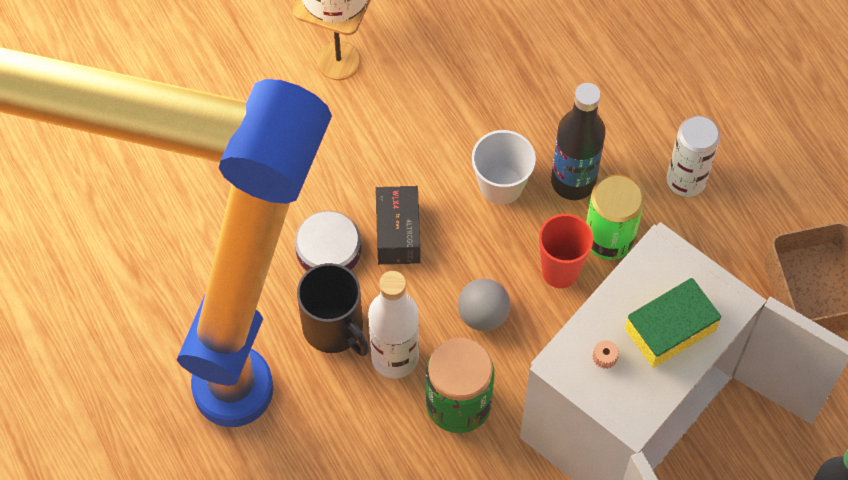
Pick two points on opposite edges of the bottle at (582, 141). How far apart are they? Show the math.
Actual span: about 5.7 cm
Edges: (557, 137), (602, 145)
Apparent span = sqrt((602 - 557)^2 + (145 - 137)^2) = 46 px
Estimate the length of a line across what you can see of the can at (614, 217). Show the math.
Actual span: about 6.3 cm
Edges: (588, 211), (638, 223)
Apparent span = sqrt((638 - 588)^2 + (223 - 211)^2) = 51 px
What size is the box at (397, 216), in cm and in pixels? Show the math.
Actual span: about 9.9 cm
Edges: (396, 186), (399, 263)
Apparent span = sqrt((399 - 396)^2 + (263 - 186)^2) = 77 px
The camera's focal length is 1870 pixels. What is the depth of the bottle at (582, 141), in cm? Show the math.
Depth = focal length * actual span / apparent span = 1870 * 5.7 / 46 = 231.7 cm
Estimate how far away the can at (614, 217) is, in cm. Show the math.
Depth = focal length * actual span / apparent span = 1870 * 6.3 / 51 = 231.0 cm
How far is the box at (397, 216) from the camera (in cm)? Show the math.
Depth = focal length * actual span / apparent span = 1870 * 9.9 / 77 = 240.4 cm
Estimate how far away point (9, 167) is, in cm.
247.0
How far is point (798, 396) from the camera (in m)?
2.273
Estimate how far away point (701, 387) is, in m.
2.326
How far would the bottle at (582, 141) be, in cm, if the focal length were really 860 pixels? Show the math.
Depth = focal length * actual span / apparent span = 860 * 5.7 / 46 = 106.6 cm
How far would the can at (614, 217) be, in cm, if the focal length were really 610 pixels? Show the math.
Depth = focal length * actual span / apparent span = 610 * 6.3 / 51 = 75.4 cm
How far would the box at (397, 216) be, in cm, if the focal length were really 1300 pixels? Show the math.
Depth = focal length * actual span / apparent span = 1300 * 9.9 / 77 = 167.1 cm
